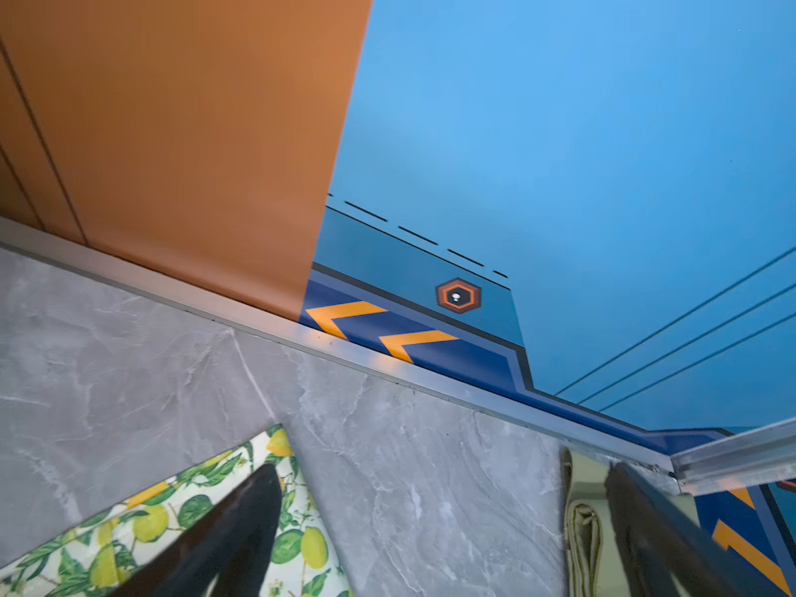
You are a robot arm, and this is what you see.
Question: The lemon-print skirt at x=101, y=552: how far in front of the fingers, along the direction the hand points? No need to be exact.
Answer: 6cm

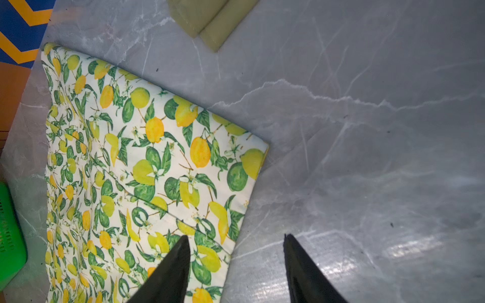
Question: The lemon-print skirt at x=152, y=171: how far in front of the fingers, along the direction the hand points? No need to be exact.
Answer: 8cm

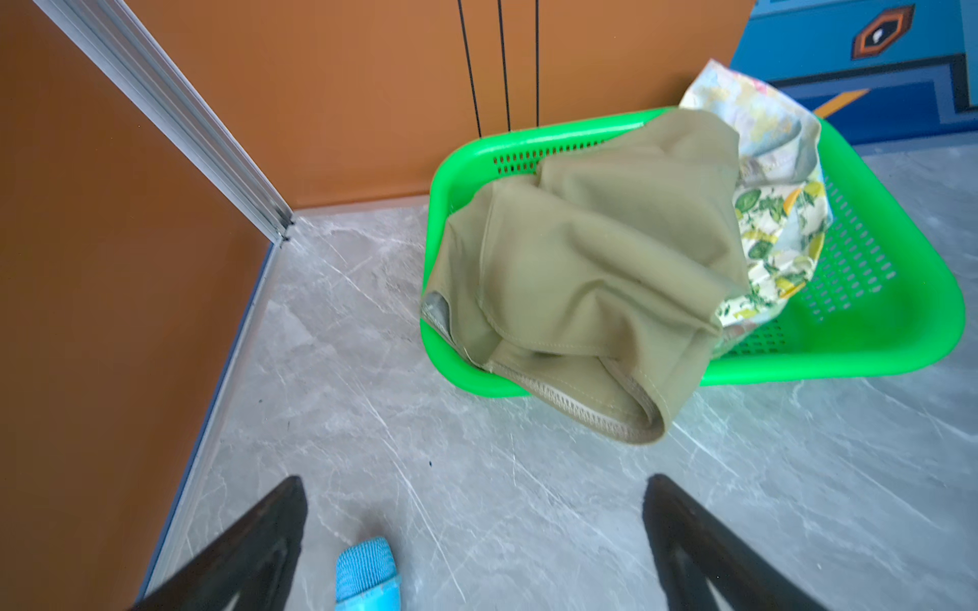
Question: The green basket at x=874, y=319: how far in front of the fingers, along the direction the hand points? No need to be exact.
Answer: 17cm

